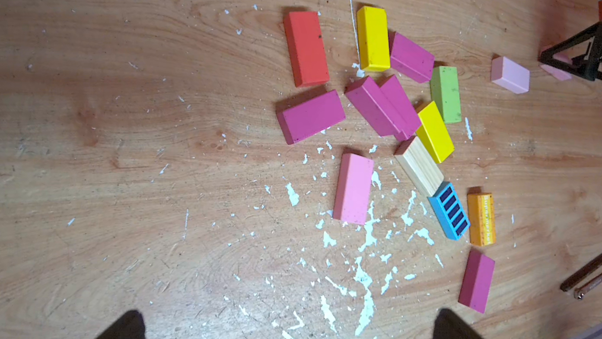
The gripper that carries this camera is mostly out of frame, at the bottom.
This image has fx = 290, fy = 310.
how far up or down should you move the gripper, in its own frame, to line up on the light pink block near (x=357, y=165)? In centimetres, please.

Down 4.0cm

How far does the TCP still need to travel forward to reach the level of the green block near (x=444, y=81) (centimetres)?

26.9cm

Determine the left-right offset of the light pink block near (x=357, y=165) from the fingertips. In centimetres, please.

Right 6.6cm

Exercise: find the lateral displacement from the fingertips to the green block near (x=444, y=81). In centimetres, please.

Right 17.6cm

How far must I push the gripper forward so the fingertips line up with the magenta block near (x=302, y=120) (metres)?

0.177m

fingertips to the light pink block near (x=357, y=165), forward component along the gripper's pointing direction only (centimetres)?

18.1cm

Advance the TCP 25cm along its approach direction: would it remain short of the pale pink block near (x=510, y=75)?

Yes

